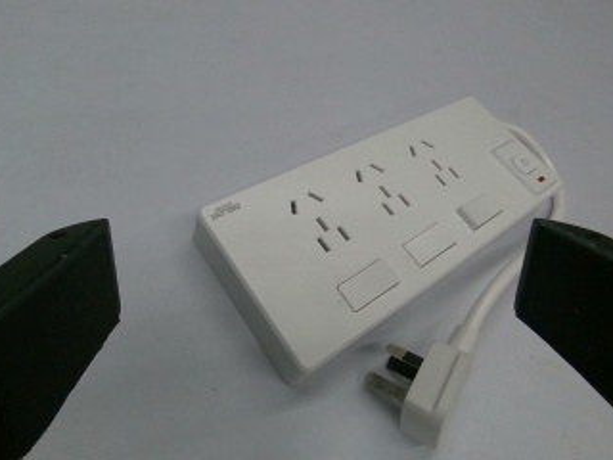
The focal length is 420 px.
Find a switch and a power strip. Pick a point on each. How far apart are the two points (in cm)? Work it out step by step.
Switch: at (374, 280), depth ~ 18.9 cm
Power strip: at (332, 242), depth ~ 19.5 cm
Gap across the image ~ 2.5 cm
Depth gap = 19.5 - 18.9 = 0.6 cm
Straight-line distance = sqrt(gap across the image**2 + depth gap**2) = sqrt(2.5**2 + 0.6**2) = 2.6 cm
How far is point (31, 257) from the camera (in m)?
0.074
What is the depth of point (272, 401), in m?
0.176
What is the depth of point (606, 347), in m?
0.073
